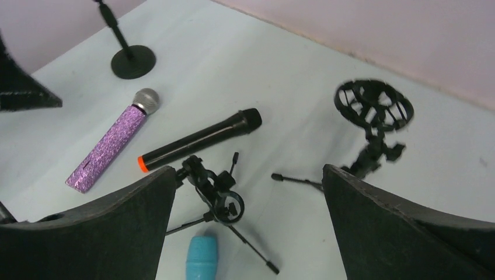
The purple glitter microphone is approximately four centimetres in width.
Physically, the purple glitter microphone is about twenty-three centimetres in length.
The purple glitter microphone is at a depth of forty-four centimetres.
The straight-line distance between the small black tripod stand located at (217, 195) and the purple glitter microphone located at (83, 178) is thirty-four centimetres.
